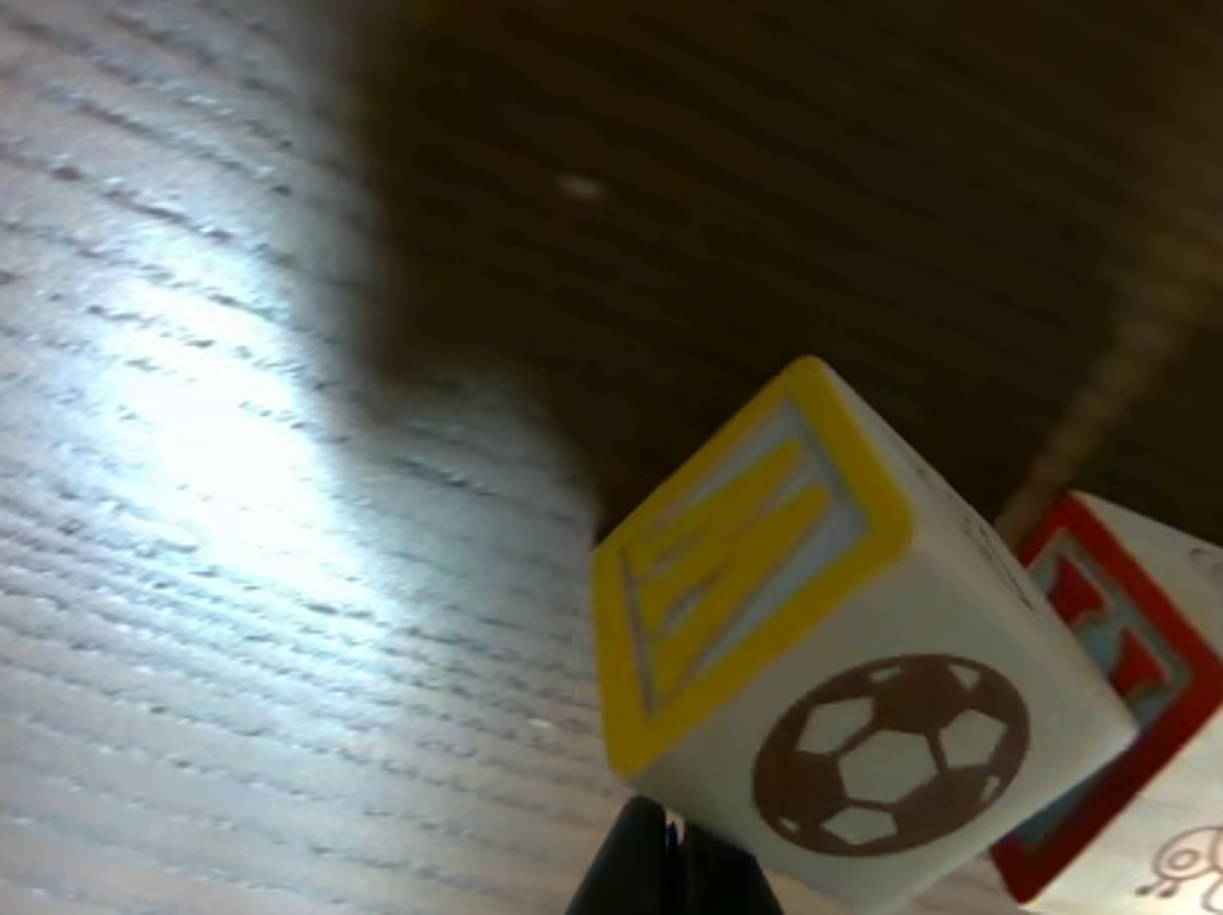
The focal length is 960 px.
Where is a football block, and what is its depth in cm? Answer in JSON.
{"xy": [857, 702], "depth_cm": 6.9}
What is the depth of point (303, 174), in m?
0.072
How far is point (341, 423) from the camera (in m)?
0.083
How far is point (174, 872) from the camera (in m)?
0.111
